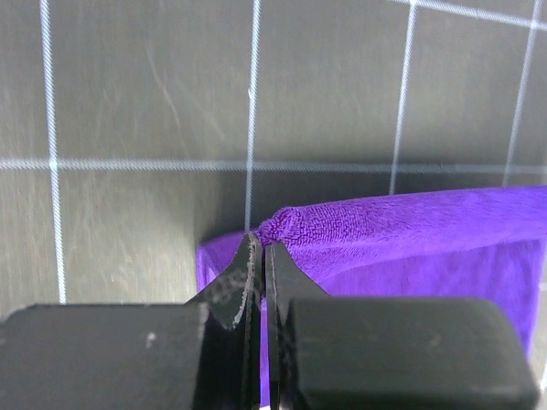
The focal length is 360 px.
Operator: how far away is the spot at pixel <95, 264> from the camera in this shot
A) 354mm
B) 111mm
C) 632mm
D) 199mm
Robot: D
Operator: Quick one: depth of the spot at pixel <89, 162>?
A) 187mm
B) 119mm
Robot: A
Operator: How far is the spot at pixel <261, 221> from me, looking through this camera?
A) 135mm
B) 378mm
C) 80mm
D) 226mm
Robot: D
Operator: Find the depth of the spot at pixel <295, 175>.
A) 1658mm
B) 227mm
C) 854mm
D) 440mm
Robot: B
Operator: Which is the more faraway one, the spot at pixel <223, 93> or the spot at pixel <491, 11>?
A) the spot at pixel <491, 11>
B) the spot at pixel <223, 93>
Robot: A
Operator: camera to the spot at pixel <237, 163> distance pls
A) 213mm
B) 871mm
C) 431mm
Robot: A
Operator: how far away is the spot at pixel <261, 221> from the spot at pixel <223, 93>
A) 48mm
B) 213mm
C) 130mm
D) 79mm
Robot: D
